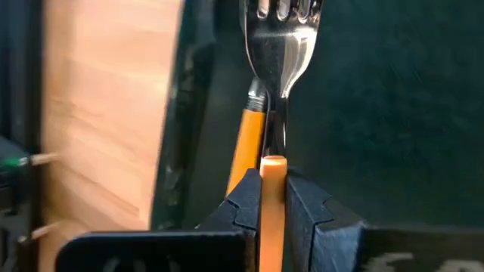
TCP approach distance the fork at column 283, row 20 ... 1.6 centimeters
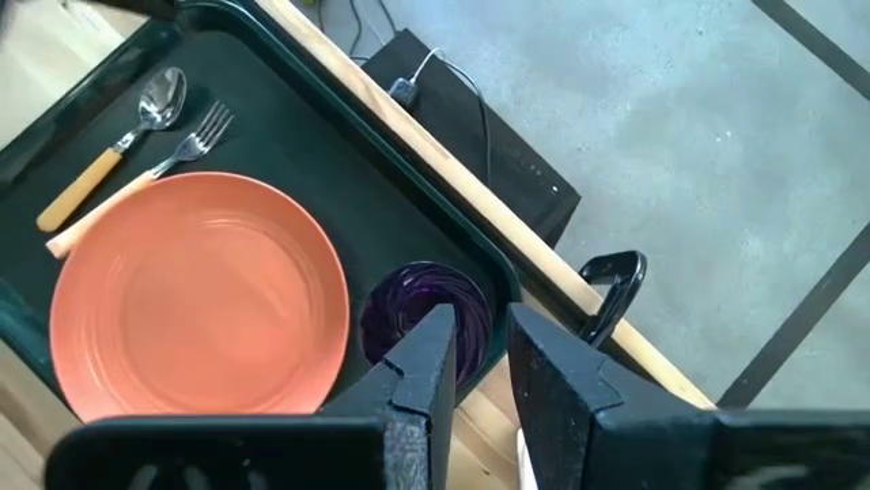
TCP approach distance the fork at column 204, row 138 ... 33.1 centimeters
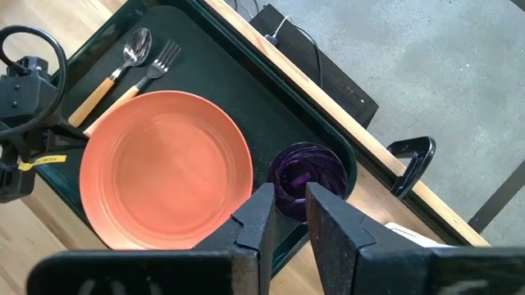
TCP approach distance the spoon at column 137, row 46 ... 34.7 centimeters
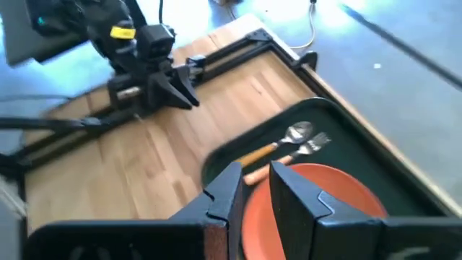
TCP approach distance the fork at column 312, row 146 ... 37.3 centimeters
